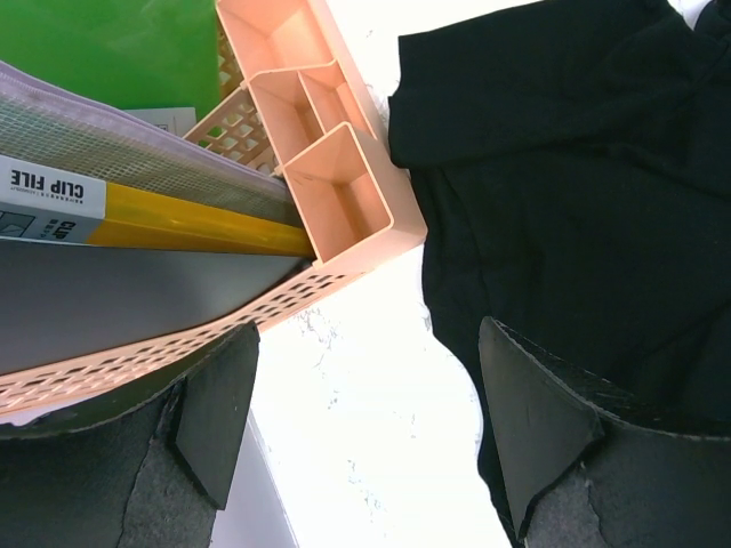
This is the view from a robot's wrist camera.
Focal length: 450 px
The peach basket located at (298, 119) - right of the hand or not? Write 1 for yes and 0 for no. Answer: 0
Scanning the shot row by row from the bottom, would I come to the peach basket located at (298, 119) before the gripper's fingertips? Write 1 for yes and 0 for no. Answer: 0
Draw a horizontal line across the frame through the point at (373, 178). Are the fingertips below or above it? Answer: below
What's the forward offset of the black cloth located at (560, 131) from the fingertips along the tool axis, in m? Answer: 0.201 m
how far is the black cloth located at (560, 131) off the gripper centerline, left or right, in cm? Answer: right by 13.7 cm
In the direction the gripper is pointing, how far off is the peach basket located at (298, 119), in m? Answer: 0.278 m
